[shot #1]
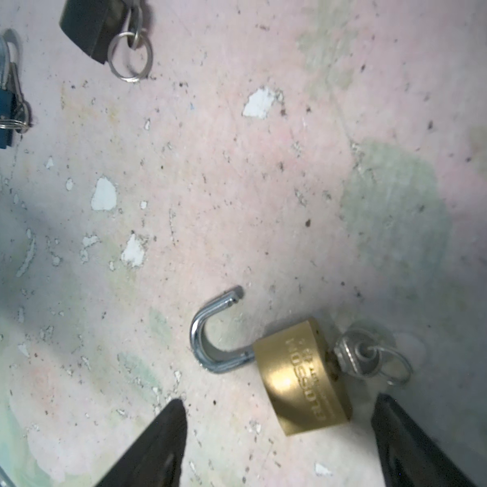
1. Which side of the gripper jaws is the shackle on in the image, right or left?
left
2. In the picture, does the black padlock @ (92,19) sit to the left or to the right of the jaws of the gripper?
left
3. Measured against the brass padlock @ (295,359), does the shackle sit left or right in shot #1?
left
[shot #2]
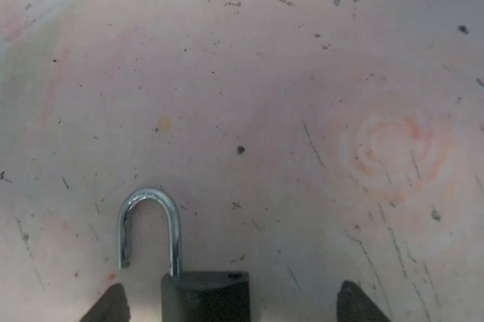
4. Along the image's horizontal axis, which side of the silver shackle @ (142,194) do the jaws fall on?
right
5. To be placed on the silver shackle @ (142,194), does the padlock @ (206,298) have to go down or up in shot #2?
up
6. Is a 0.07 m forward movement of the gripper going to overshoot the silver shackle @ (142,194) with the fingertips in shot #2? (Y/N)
Y
